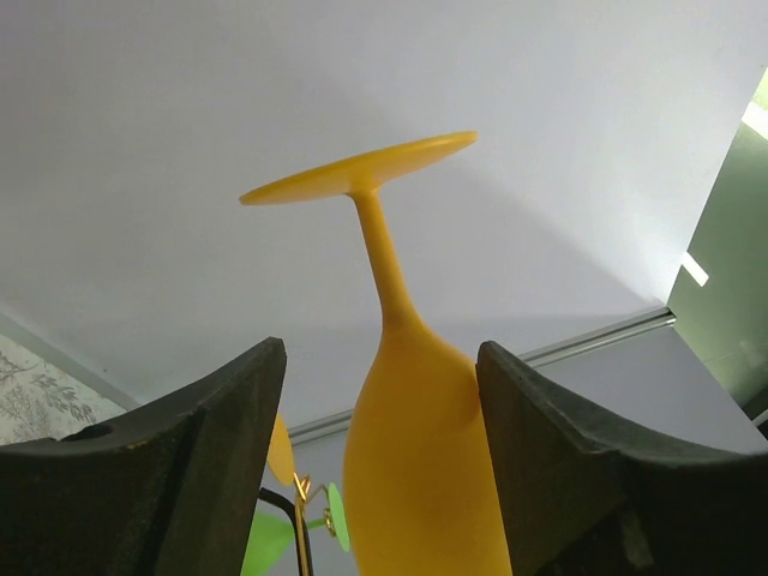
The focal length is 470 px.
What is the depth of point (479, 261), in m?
0.666
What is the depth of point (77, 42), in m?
0.342
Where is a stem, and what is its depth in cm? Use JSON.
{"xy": [399, 311], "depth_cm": 15.2}
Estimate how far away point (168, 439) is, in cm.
7.4
